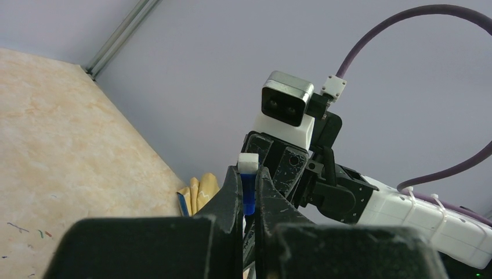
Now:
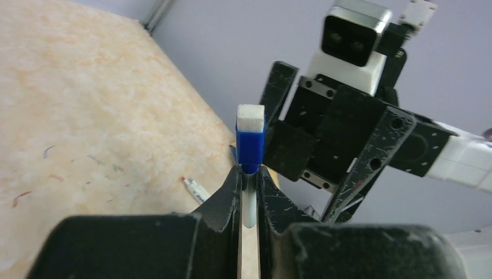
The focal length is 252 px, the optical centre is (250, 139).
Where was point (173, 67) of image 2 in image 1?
[117, 113]
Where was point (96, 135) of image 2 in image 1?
[20, 197]
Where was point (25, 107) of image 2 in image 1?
out of view
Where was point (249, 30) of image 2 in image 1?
[196, 79]
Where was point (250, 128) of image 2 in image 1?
moved
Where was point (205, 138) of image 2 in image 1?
[150, 187]
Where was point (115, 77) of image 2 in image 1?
[50, 128]
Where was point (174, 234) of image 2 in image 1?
on the gripper
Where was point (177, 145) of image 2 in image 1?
[119, 198]
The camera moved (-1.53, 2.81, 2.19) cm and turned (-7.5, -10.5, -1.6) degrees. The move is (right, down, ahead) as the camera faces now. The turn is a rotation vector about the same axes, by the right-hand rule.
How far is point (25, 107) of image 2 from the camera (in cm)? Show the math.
Same point in image 1: out of view, so can't triangulate
Depth ≈ 31.3 cm
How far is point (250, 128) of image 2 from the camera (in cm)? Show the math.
Same point in image 1: it moved, so can't triangulate
Depth ≈ 11.0 cm
